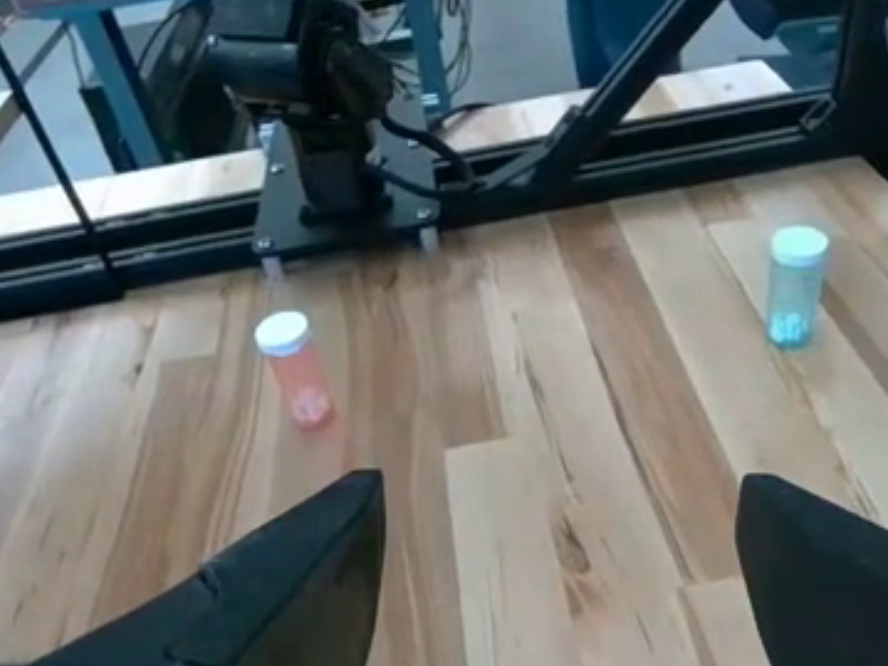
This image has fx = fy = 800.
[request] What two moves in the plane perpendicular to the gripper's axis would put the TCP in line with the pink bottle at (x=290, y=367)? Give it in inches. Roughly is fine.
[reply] left: 5 in; down: 3 in
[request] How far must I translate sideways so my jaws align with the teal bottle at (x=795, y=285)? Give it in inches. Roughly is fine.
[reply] right: 5 in
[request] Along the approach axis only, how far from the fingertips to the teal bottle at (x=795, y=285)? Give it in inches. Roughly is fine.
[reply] 12 in
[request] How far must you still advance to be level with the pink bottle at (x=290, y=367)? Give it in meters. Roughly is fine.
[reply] 0.27 m
